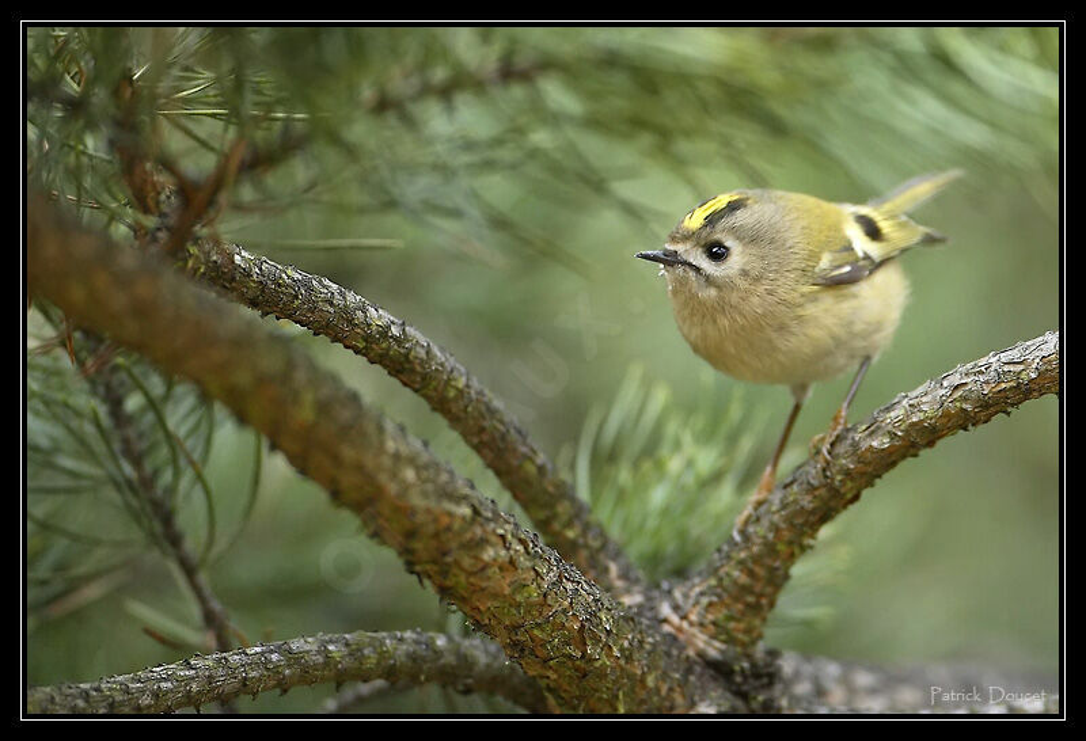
the small bird at pixel (x=793, y=289) camera depth:
37 centimeters.
